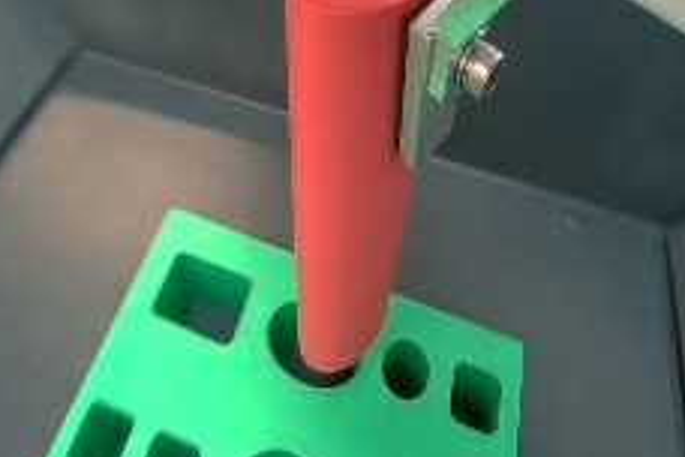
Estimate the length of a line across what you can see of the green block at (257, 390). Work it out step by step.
Actual span ≈ 23.8 cm
Edge pixels: (79, 390), (518, 390)
Span in pixels = 518 - 79 = 439 px
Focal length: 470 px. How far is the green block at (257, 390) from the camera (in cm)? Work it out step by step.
Depth = focal length × actual span / span in pixels = 470 × 23.8 / 439 = 25.5 cm
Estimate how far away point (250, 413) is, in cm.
24.7
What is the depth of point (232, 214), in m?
0.364
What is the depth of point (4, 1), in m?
0.391
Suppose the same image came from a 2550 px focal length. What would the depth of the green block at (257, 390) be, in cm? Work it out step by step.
Depth = focal length × actual span / span in pixels = 2550 × 23.8 / 439 = 138.2 cm
